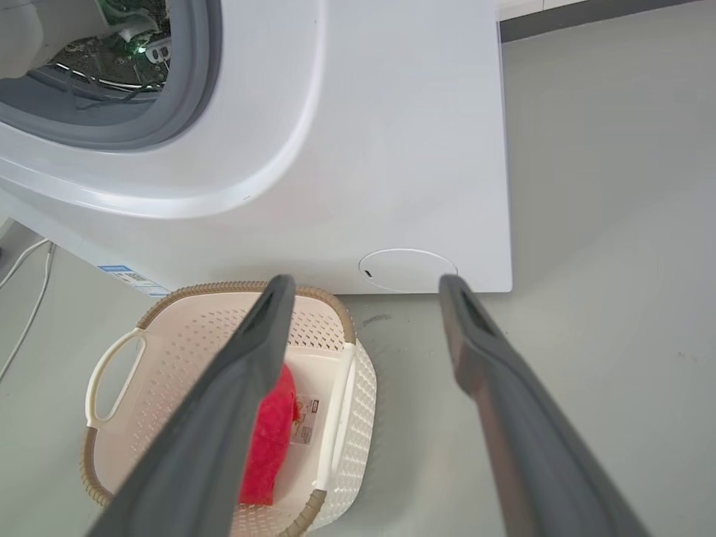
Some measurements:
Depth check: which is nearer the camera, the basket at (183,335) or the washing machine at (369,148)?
washing machine
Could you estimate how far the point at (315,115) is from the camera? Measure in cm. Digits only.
25.2
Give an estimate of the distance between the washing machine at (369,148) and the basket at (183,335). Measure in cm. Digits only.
38.2
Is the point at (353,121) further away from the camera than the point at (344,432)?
No
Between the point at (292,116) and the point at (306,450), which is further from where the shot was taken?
point at (306,450)
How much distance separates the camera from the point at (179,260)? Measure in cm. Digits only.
50.1
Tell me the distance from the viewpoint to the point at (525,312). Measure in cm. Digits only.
45.1
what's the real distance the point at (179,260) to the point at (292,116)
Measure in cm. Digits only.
31.3
